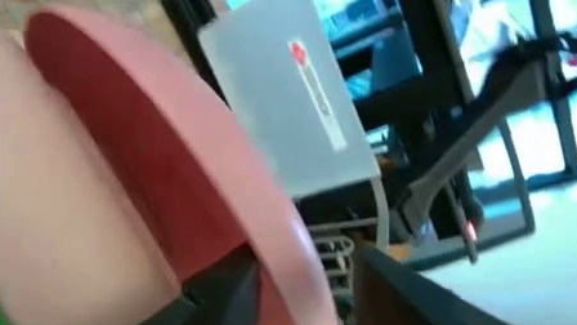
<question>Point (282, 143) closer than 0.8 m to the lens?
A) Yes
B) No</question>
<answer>A</answer>
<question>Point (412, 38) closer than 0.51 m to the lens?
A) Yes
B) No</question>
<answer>B</answer>
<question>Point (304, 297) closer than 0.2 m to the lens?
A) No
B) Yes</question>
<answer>B</answer>
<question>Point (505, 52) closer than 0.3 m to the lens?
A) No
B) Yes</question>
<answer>A</answer>
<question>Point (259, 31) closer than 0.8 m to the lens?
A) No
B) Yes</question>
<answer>B</answer>
